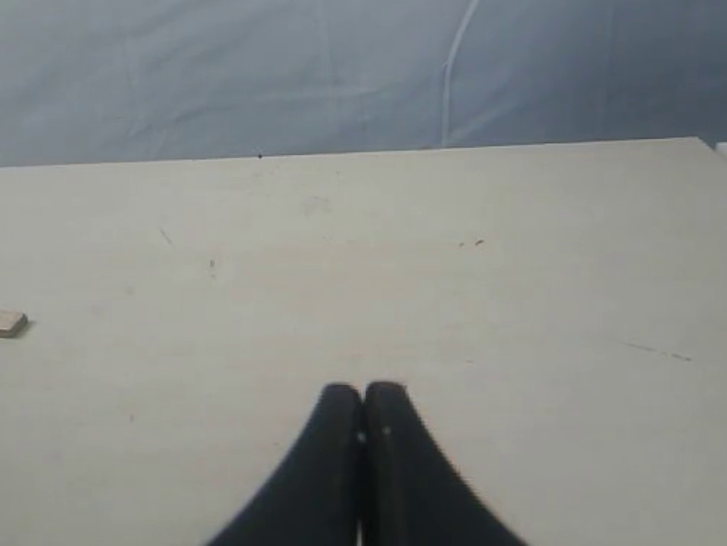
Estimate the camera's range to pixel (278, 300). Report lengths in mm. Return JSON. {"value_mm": 492}
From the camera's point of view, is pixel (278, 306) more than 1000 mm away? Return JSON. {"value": false}
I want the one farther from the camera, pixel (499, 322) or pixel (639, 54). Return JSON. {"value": "pixel (639, 54)"}
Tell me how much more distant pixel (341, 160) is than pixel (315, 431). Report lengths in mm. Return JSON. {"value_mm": 584}
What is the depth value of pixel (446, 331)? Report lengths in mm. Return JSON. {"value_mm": 463}
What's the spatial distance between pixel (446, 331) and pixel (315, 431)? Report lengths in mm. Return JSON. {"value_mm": 369}
